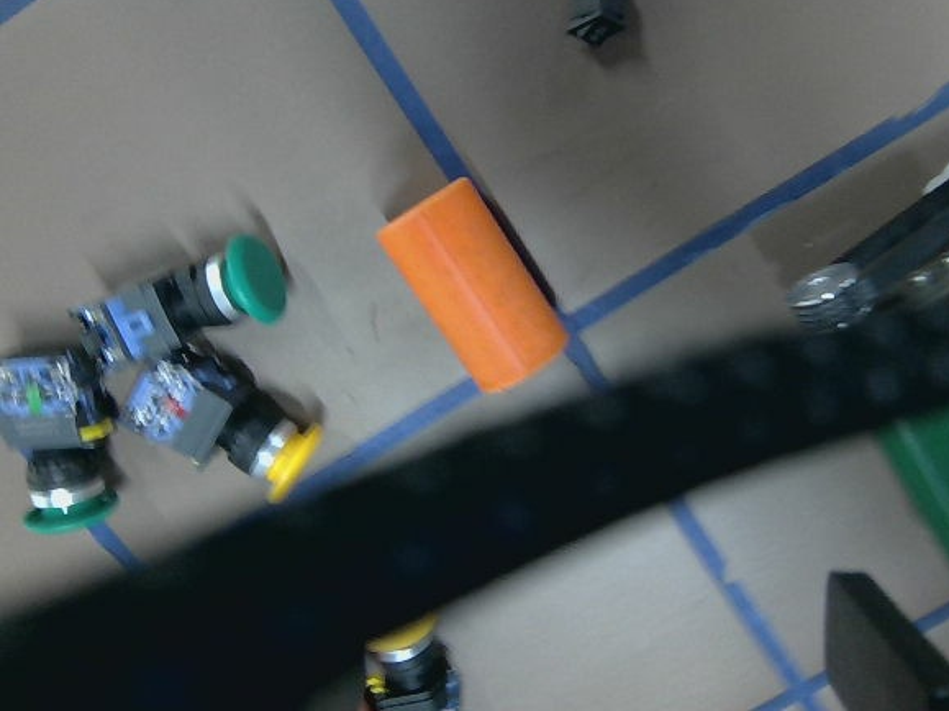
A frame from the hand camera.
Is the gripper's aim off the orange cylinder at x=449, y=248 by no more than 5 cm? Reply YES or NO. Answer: NO
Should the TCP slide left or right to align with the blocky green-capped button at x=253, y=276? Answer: It's left for the blocky green-capped button at x=253, y=276.
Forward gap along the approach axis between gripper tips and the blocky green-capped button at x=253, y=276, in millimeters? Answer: Close to 156 mm.
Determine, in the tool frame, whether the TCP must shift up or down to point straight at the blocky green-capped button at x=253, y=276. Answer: Move the gripper up.
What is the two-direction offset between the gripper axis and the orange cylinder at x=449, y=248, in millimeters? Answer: Go 45 mm to the left and 70 mm up.
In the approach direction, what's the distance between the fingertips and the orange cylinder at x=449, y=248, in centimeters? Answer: Approximately 15.2 cm.
